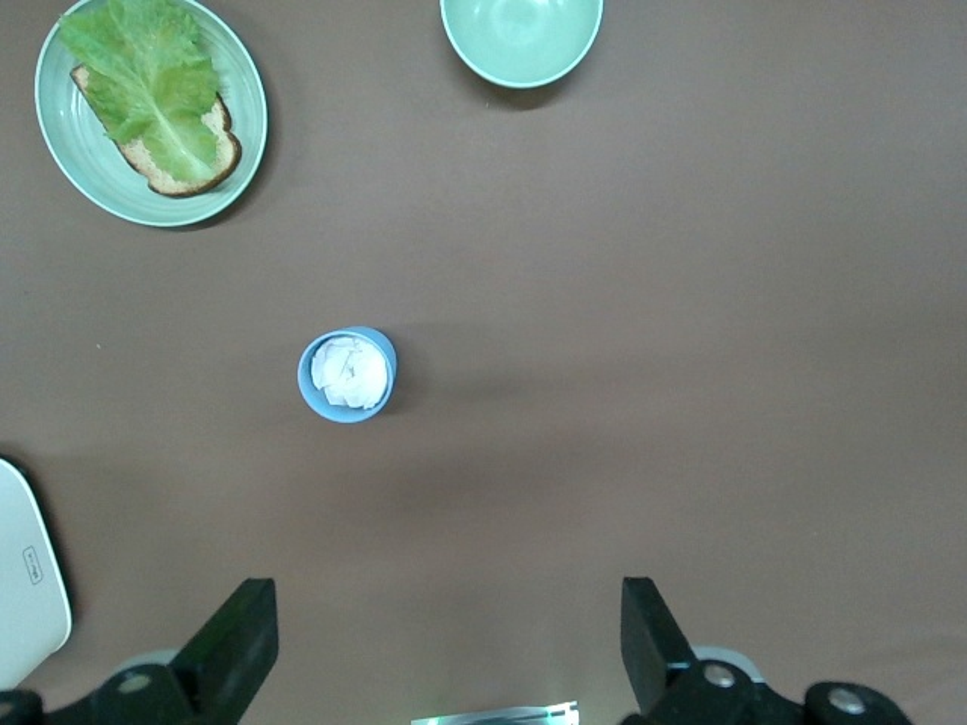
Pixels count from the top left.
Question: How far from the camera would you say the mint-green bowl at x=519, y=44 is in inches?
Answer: 20.5 inches

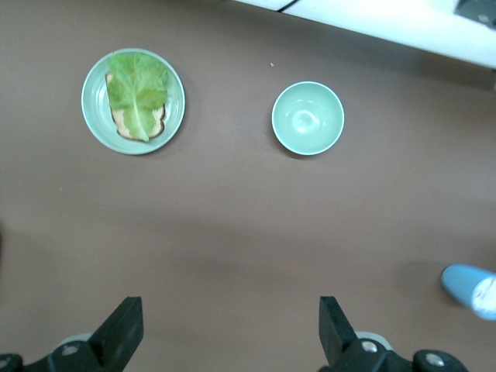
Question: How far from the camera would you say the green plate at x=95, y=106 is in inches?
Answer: 23.0 inches

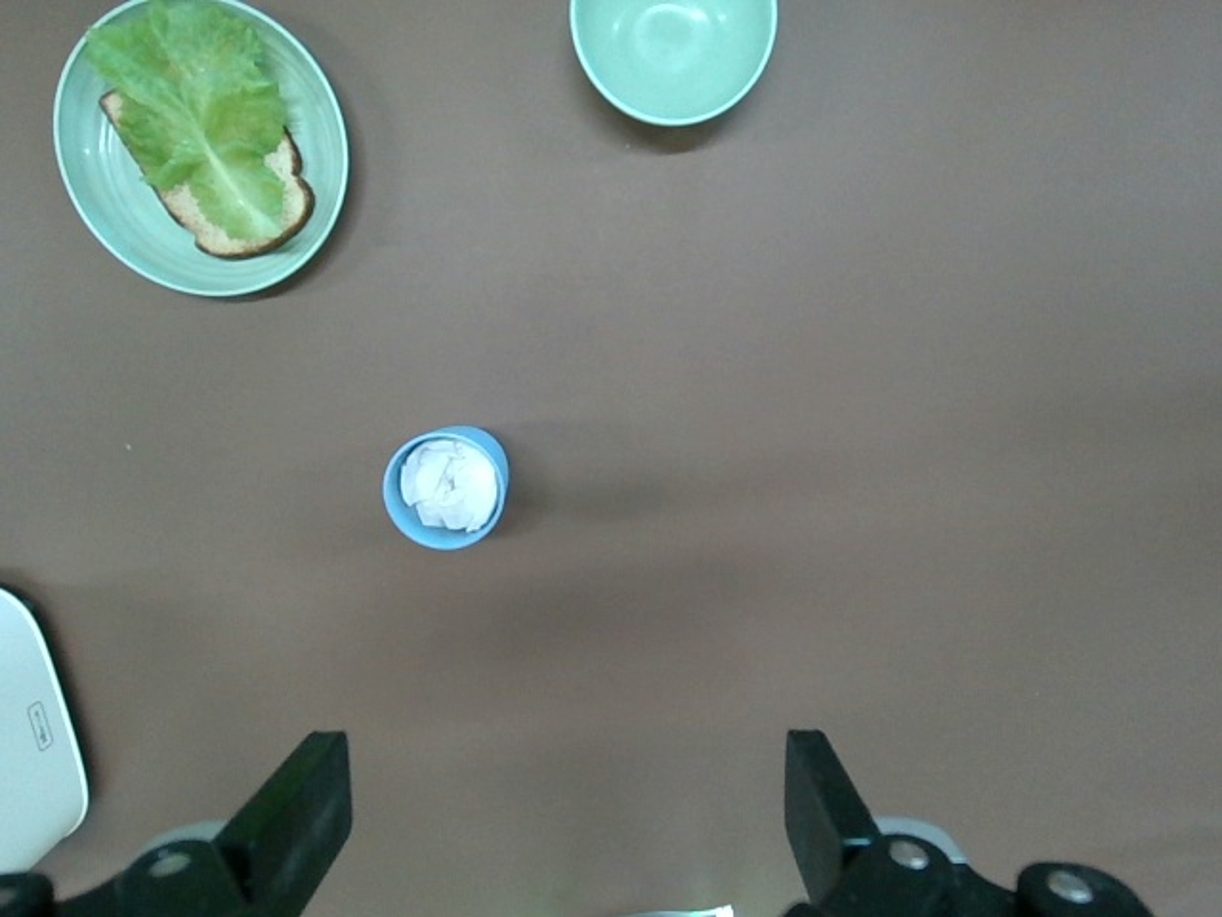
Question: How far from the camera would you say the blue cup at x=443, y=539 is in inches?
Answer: 19.7 inches

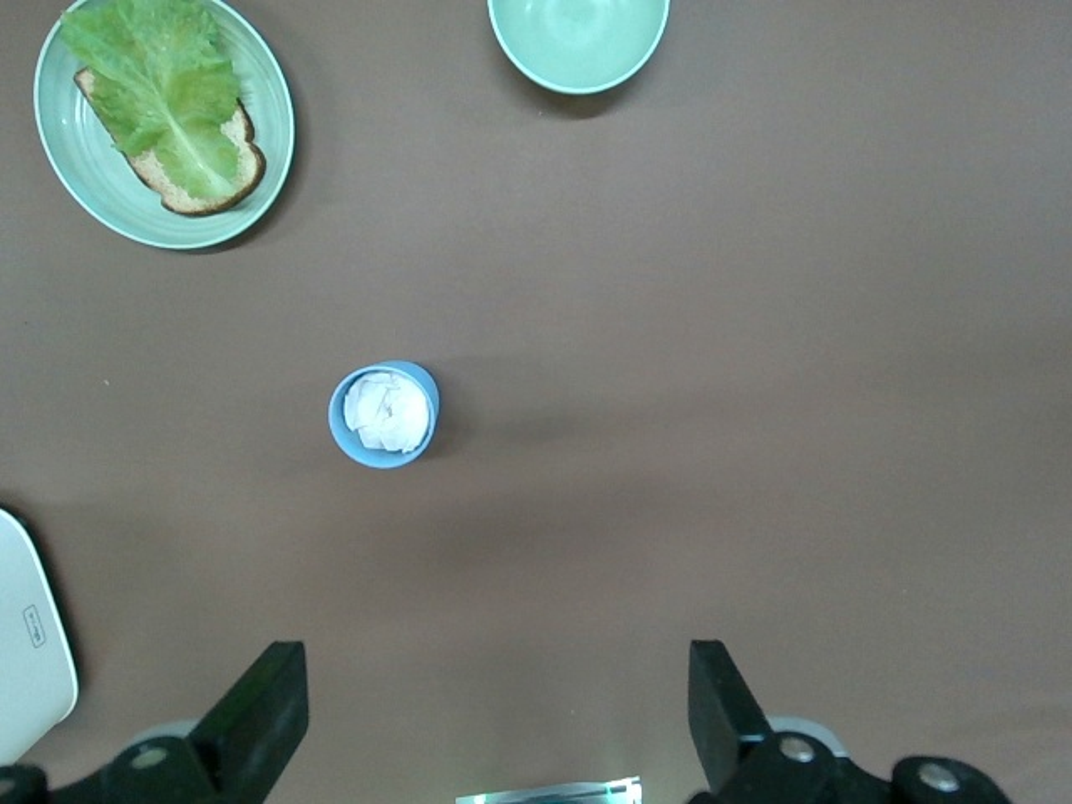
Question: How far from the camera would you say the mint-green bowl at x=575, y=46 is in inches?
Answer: 20.3 inches

